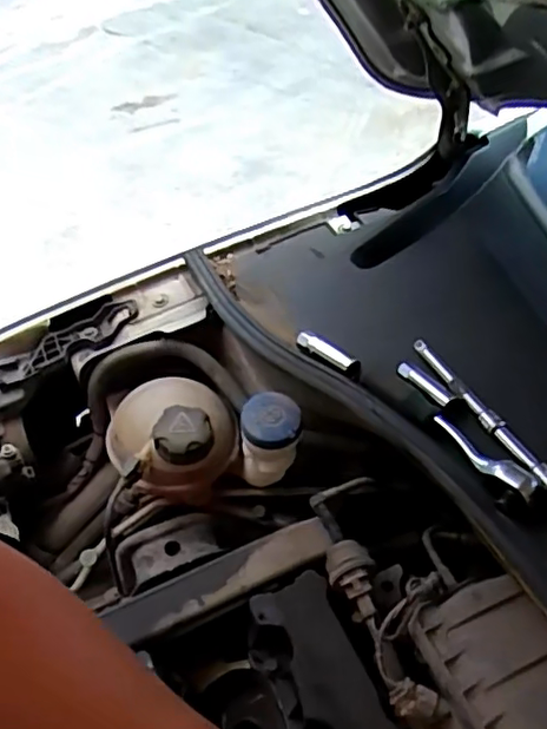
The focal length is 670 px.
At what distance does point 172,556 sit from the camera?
68.9 cm

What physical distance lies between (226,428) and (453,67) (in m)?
0.421

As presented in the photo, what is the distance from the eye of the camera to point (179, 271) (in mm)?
777

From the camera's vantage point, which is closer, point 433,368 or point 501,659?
point 501,659

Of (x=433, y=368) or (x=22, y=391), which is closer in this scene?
(x=433, y=368)

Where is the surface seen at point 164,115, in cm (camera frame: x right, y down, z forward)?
(-29.8, -69.1, 200.7)

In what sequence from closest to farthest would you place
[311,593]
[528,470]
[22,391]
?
[528,470] → [311,593] → [22,391]

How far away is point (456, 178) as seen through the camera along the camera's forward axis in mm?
746

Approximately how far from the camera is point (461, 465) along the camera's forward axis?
506mm

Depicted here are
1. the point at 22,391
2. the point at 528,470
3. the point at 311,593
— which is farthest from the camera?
the point at 22,391

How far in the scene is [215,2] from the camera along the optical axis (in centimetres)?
199.1

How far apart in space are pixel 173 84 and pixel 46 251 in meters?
0.610

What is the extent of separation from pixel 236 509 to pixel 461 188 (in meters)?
0.432

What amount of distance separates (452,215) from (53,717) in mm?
610

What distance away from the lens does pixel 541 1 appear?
1.300 feet

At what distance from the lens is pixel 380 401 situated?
556 millimetres

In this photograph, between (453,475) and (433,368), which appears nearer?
(453,475)

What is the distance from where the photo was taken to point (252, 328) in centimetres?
66.5

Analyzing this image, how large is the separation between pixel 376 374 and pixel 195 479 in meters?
0.223

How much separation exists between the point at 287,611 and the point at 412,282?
33.5 centimetres

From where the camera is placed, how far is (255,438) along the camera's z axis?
1.971 feet

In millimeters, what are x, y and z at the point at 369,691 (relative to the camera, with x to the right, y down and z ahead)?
(73, 246, 478)

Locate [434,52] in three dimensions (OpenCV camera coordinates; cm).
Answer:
(15.7, -29.4, 66.2)
